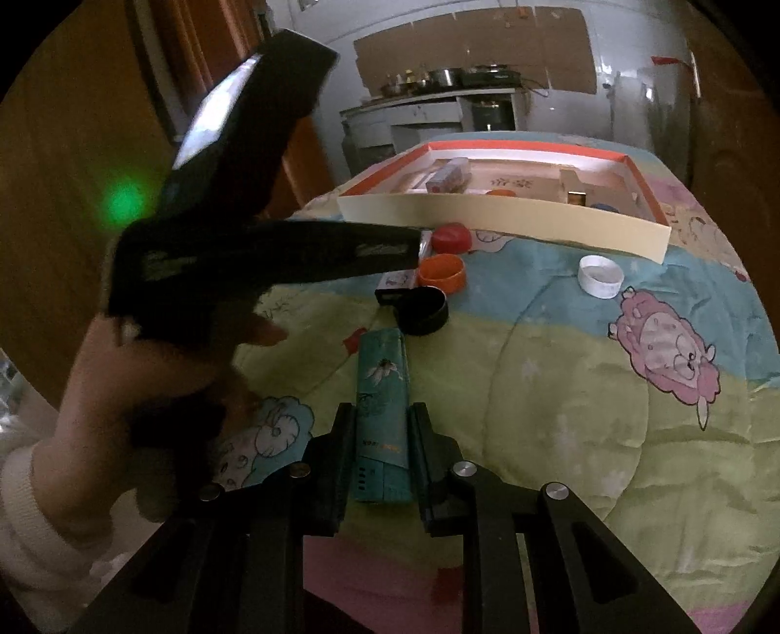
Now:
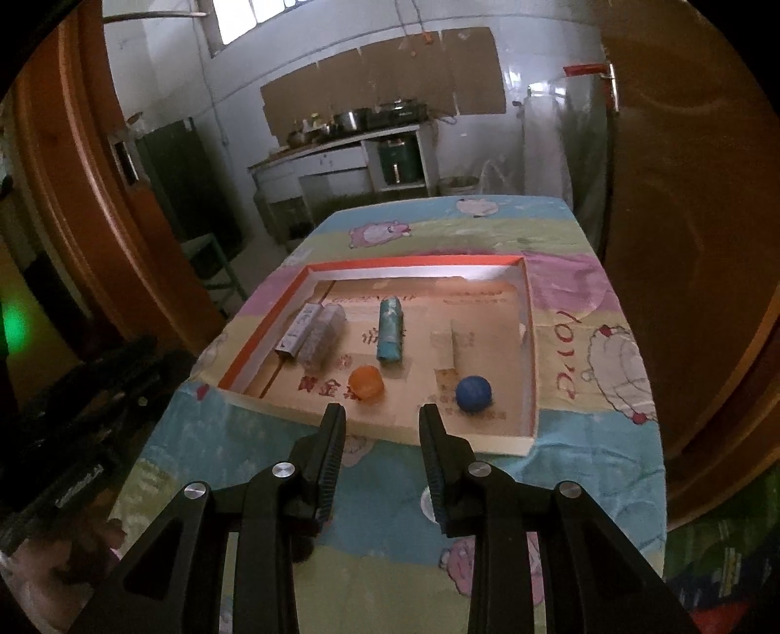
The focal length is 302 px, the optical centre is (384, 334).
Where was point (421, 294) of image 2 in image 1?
[539, 170]
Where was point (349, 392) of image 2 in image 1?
hidden
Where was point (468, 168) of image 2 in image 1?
hidden
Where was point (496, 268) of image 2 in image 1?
[605, 162]
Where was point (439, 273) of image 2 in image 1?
[555, 160]
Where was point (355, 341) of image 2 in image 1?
[483, 184]
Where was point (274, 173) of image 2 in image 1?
[367, 119]
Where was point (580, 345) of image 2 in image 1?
[682, 220]
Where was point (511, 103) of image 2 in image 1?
[601, 85]
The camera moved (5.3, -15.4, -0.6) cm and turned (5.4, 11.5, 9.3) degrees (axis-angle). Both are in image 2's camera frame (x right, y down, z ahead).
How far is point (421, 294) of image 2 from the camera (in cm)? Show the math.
Same point in image 1: (539, 170)
Lens distortion: too large to triangulate
Estimated depth ~ 35.6 cm
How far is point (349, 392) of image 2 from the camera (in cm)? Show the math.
Same point in image 1: hidden, so can't triangulate
Estimated depth ~ 27.7 cm
